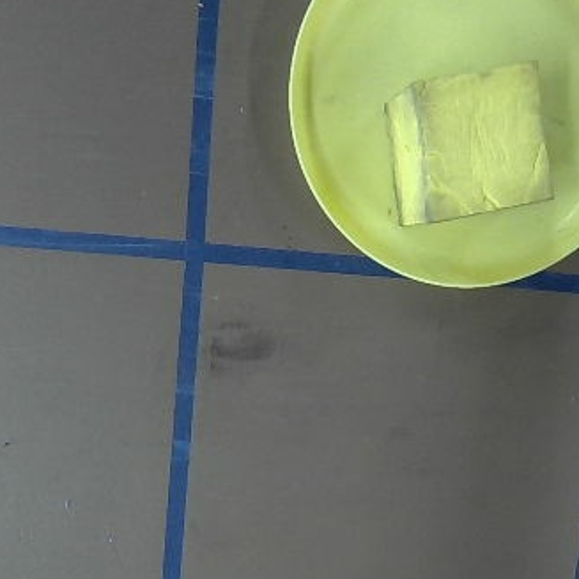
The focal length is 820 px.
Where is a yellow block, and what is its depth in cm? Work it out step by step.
Location: (470, 144)
Opposite edges: (392, 153), (543, 135)
Span in the image = √((543 - 392)² + (153 - 135)²) = 152 px
True span ≈ 7.2 cm
Distance = focal length · true span / span in the image = 820 · 7.2 / 152 = 38.8 cm
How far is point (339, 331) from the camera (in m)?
0.438
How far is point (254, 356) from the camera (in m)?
0.437
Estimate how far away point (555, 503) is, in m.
0.466
